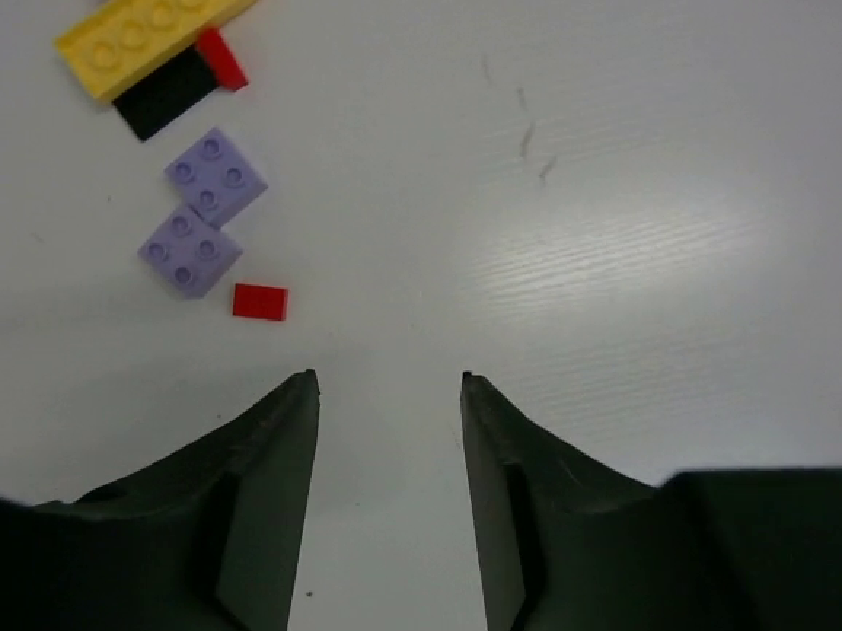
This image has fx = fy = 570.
If I'm looking through this camera, how far away is the long yellow brick at (140,29)?
around 25.7 cm
What's the actual width across the pale purple brick at (211,175)?
around 3.3 cm
